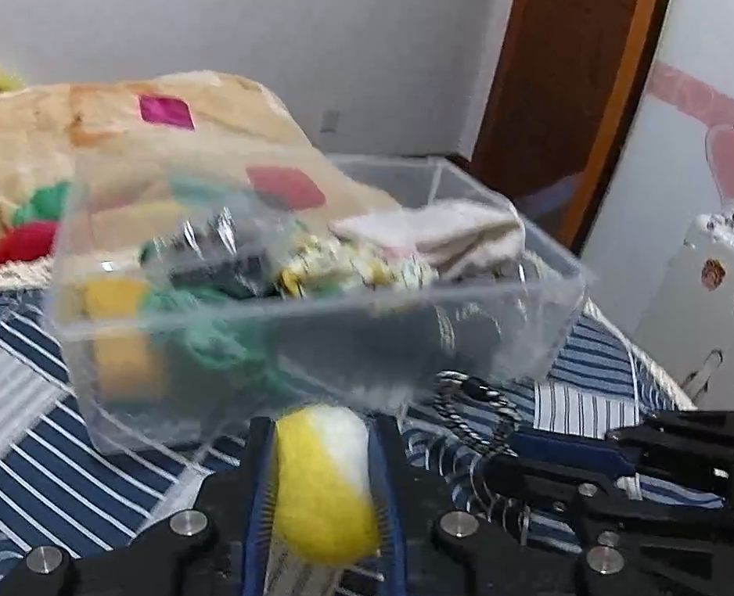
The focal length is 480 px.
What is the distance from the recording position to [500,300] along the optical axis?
8.23 inches

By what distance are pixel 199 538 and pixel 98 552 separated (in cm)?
10.8

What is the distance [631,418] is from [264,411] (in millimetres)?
218

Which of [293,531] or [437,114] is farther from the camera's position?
[437,114]

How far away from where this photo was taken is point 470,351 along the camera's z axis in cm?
22.7

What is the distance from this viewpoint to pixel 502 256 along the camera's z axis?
25.9 centimetres

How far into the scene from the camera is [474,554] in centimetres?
7.0

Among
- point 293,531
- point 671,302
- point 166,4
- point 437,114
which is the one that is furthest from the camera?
point 437,114

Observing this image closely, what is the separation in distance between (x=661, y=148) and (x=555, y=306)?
1.167 metres

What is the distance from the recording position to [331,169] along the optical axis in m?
0.310

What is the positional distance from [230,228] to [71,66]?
1360 mm

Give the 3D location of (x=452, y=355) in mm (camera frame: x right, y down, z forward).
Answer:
(40, 27, 222)

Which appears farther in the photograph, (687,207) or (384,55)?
(384,55)

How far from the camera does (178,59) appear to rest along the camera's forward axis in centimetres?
130.3

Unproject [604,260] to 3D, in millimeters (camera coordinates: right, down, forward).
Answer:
(705, -113, 1302)

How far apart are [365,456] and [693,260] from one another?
32.69 inches

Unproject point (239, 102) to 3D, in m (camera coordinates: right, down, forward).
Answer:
(-0.214, -0.338, 0.756)

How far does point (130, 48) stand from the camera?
1.180 m

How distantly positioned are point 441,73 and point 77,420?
7.178ft

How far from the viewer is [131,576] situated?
0.060 meters

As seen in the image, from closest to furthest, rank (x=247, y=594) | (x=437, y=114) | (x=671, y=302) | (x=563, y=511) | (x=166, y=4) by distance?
(x=247, y=594)
(x=563, y=511)
(x=671, y=302)
(x=166, y=4)
(x=437, y=114)

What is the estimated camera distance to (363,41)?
168.0 cm

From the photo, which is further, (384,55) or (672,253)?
(384,55)
